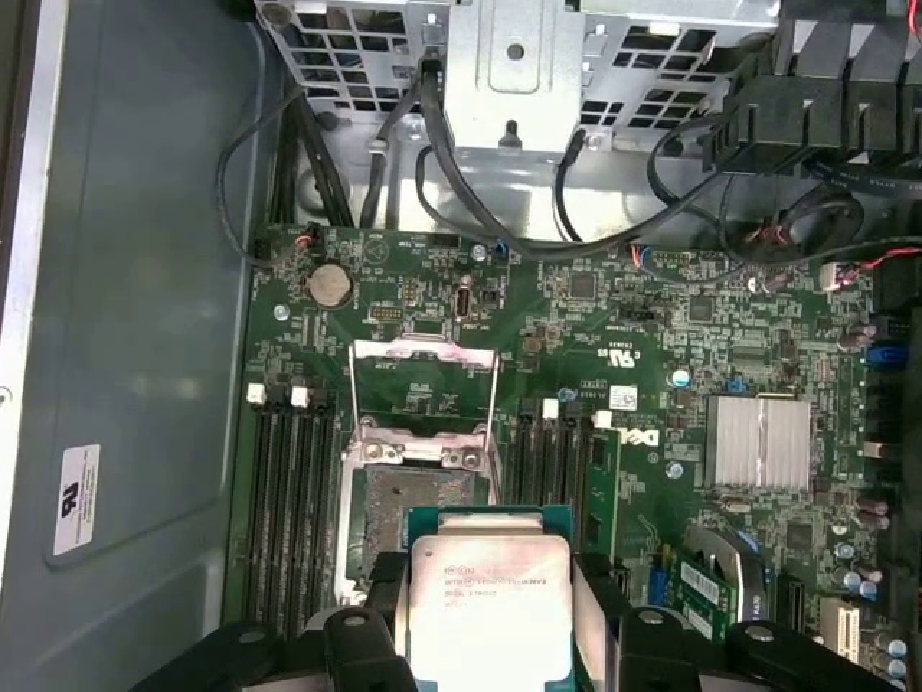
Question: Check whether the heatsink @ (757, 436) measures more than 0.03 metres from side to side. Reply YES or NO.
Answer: YES

